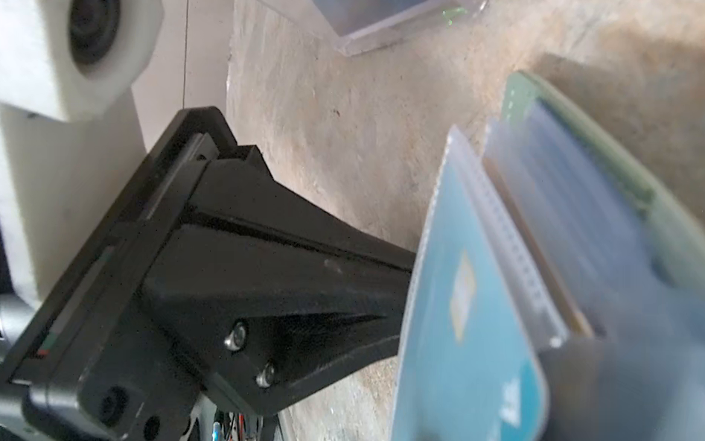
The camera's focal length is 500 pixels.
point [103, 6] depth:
10 centimeters
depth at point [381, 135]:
20 centimeters
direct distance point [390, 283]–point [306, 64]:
20 centimeters
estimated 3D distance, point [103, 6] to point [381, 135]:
12 centimeters
